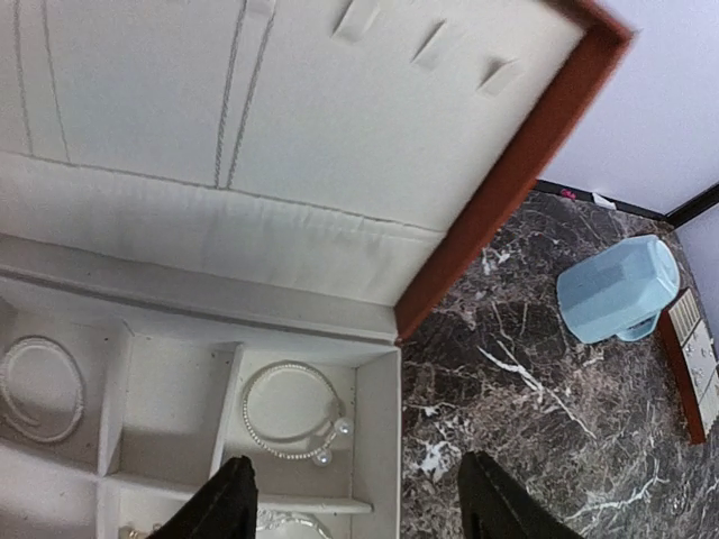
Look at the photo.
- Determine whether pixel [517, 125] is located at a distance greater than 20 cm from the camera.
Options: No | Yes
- No
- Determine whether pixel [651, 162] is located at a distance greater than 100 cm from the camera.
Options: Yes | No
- No
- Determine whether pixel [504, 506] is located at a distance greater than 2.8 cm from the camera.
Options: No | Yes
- Yes
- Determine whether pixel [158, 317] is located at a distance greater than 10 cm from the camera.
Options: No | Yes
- Yes
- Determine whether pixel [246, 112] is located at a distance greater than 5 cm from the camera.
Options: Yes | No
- Yes
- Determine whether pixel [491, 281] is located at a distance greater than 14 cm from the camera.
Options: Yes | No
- Yes
